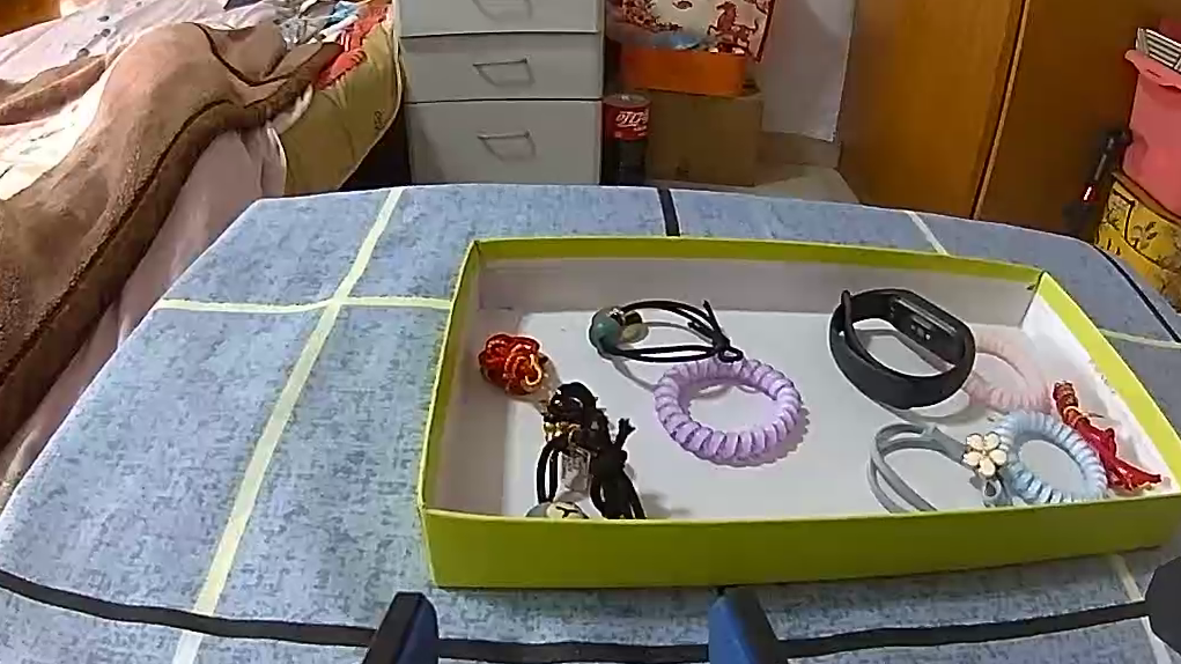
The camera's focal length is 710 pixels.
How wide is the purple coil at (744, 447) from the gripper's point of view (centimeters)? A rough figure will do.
roughly 5 cm

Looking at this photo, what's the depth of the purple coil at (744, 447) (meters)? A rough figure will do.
roughly 0.23 m

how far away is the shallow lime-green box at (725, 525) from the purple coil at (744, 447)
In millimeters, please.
roughly 61 mm

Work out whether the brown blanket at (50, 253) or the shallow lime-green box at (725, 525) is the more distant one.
the brown blanket

